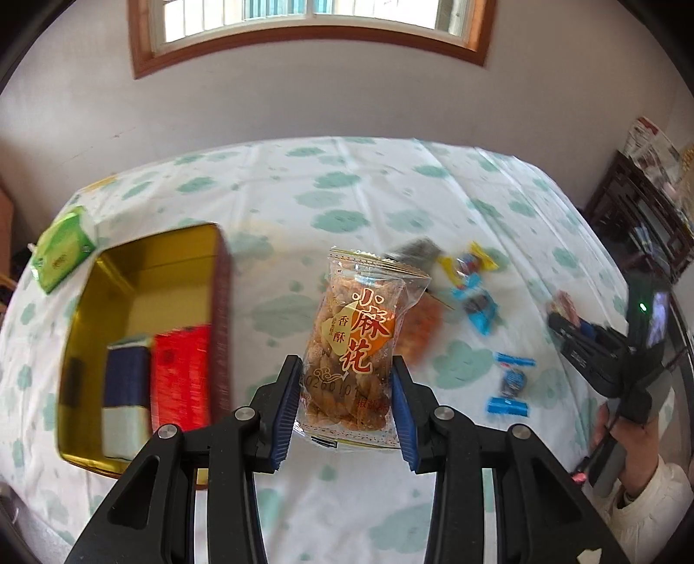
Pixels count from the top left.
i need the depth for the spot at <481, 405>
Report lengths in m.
0.201
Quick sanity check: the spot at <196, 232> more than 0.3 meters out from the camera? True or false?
False.
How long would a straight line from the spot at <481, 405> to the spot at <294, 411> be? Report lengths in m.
0.182
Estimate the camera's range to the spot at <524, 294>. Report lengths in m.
0.276
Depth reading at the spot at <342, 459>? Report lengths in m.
0.174
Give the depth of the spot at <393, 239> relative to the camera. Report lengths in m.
0.311
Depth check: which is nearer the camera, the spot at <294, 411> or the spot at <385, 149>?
spot at <294, 411>
